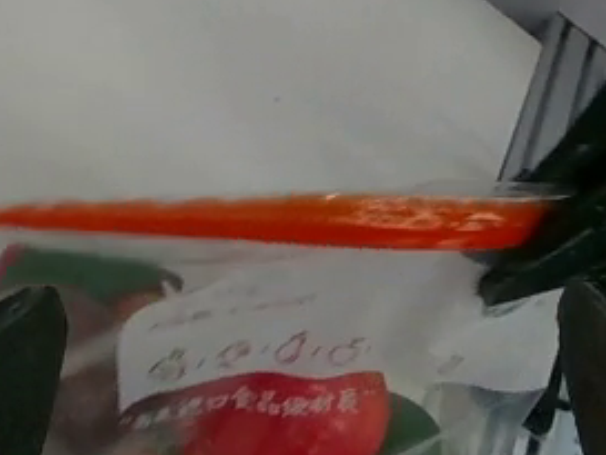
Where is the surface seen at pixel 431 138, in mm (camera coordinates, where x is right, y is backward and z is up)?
(93, -628, 65)

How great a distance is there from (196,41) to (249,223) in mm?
387

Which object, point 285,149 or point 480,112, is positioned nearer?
point 285,149

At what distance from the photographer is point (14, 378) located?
5.06 inches

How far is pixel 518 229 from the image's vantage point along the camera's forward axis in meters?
0.219

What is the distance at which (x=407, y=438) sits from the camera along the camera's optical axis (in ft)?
0.949

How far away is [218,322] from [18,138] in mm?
261

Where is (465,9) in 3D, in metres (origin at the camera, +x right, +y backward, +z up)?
(0.136, -0.724, 0.183)

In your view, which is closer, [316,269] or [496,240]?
[496,240]

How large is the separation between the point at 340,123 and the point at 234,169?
9.9 cm

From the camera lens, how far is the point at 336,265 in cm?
24.2

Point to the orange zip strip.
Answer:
(92, 211)

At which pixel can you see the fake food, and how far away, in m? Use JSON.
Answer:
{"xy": [258, 440], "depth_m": 0.285}

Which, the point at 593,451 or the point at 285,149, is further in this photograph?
the point at 285,149

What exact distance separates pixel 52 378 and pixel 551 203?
132mm

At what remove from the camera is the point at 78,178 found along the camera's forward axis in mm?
475

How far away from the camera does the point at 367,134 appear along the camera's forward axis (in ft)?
1.959

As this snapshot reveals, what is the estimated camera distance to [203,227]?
0.201 m

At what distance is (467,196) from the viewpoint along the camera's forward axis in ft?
0.702
